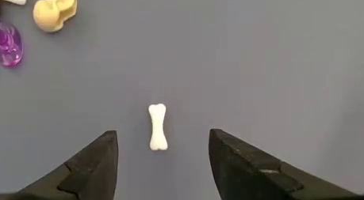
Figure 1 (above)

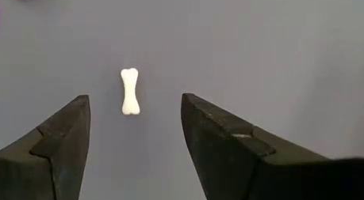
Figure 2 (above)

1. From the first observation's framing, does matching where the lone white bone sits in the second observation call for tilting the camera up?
no
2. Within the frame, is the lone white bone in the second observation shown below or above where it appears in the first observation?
above
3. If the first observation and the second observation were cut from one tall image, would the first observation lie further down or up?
up
